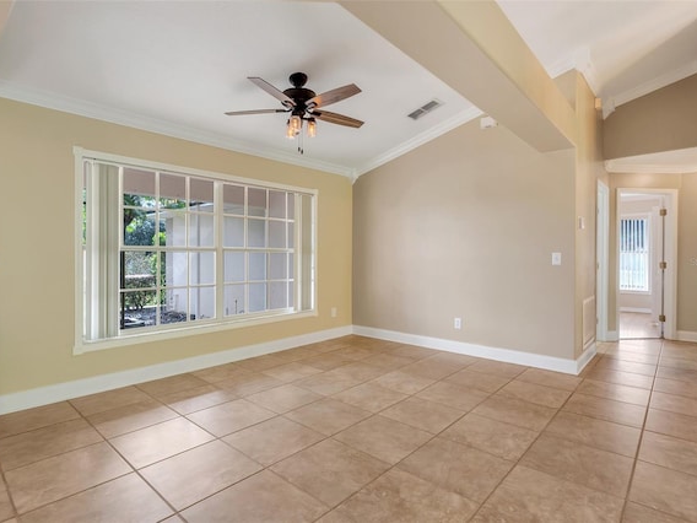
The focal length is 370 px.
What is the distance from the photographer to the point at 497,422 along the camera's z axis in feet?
9.10

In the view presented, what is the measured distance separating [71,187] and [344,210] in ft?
11.6

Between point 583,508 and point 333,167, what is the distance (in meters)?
4.73

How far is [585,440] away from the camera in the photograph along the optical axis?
8.31 feet

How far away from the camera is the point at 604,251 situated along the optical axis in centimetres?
535

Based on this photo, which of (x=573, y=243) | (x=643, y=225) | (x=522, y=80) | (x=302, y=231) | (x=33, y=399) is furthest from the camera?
(x=643, y=225)

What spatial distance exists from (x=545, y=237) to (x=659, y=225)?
3.23 metres

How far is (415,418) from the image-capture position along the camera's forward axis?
285 centimetres

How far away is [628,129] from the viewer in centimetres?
493

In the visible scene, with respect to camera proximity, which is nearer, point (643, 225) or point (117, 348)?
point (117, 348)

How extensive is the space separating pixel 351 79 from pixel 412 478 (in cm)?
320

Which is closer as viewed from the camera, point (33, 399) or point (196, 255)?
point (33, 399)

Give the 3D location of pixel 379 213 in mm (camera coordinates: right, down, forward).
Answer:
(465, -729, 5562)

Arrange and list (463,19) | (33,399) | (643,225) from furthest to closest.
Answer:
(643,225) > (33,399) > (463,19)

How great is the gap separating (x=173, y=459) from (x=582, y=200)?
14.7 feet

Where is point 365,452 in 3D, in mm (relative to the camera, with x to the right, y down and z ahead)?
(103, 1210, 2347)

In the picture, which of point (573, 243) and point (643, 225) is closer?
point (573, 243)

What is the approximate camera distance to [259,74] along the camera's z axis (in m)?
3.10

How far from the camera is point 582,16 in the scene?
3107 millimetres

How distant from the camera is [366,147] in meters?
5.11

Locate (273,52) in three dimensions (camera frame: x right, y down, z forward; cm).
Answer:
(-59, -163, 286)

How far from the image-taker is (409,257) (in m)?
5.22

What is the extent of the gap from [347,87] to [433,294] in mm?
3048
